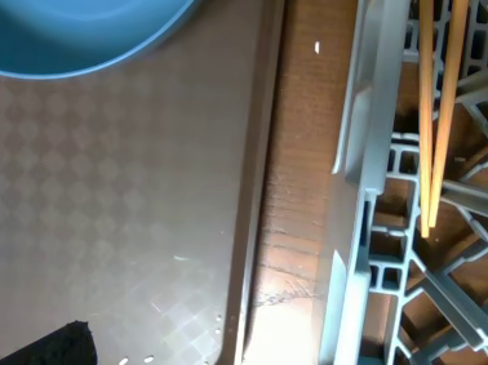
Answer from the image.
Suppose the pale blue bowl at (30, 25) gets bumped rightward in the photo. Does that move it toward the centre?
[A] yes
[B] no
A
Looking at a transparency of this image from the side where it reads correctly, is the wooden chopstick at (452, 36) to the right or left?
[A] right
[B] left
A
From the camera's view, which side of the gripper is the wooden chopstick at (452, 36) on, left or right?
[A] right
[B] left
A
